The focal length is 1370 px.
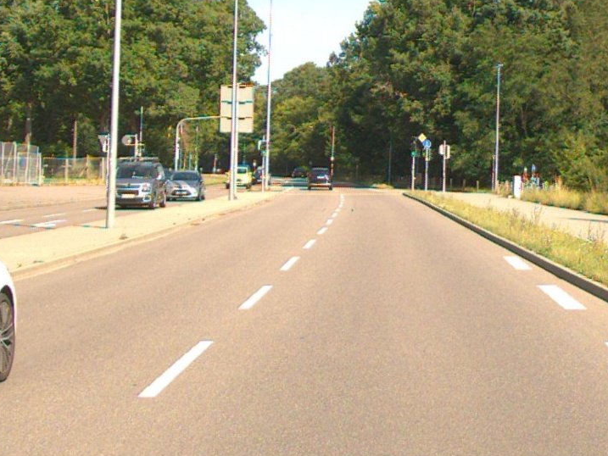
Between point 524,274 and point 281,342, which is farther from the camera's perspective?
point 524,274

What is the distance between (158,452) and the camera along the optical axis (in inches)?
302

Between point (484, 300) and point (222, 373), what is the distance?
6348 mm

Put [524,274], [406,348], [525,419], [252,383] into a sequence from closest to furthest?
1. [525,419]
2. [252,383]
3. [406,348]
4. [524,274]

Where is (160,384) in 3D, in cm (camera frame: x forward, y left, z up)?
(1005, 102, -107)

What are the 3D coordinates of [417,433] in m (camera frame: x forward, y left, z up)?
(8.13, -0.67, -1.16)

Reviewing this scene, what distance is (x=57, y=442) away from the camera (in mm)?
7979

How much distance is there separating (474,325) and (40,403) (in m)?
5.45

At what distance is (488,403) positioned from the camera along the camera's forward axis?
9206 millimetres

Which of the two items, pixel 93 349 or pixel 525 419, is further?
pixel 93 349

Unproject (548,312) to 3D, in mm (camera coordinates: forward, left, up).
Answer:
(14729, -2651, -874)

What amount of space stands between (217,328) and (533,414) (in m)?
5.56

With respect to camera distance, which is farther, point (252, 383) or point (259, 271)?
point (259, 271)

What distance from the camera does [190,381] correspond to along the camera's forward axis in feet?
33.4

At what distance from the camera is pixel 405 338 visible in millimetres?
12634

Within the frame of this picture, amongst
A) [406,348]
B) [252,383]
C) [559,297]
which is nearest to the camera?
[252,383]

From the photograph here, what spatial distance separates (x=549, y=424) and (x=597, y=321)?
18.6 feet

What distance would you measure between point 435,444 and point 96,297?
399 inches

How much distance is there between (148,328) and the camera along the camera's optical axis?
44.9ft

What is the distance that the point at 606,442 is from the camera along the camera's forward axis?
7724 mm

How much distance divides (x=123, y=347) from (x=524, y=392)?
13.7 feet

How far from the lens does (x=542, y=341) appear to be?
12.3 metres

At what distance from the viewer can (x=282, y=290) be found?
58.3ft
